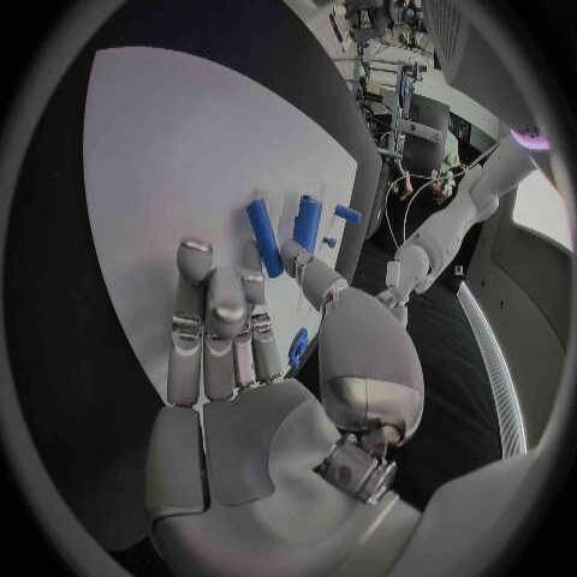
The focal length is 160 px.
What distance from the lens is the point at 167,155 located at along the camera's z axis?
6.1 centimetres

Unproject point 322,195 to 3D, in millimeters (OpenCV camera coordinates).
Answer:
(51, -100, 200)

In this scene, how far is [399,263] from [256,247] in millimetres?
363

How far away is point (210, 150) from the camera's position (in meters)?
0.08

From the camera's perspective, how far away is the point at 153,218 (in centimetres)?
6.7

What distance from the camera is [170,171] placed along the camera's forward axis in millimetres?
65

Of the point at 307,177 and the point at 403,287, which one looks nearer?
the point at 307,177

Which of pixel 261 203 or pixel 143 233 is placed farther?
pixel 261 203

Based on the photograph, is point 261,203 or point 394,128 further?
point 394,128

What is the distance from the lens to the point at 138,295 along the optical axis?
0.238 feet

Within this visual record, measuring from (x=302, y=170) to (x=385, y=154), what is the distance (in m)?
1.21

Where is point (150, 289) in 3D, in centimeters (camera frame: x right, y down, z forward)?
(-8.1, 0.1, 7.8)

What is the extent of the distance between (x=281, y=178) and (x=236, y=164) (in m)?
0.05

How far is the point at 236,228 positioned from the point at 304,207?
64 mm

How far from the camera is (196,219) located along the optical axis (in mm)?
89

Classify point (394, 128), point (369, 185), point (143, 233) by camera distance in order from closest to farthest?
point (143, 233) < point (369, 185) < point (394, 128)

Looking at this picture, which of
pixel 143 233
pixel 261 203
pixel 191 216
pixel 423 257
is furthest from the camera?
pixel 423 257

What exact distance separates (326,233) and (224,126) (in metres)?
0.20

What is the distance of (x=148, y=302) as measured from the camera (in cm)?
7.9

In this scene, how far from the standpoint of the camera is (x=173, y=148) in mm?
62

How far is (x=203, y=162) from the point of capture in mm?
78

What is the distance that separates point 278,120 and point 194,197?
0.09 m

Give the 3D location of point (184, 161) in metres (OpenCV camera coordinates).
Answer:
(-0.056, -0.057, 0.069)
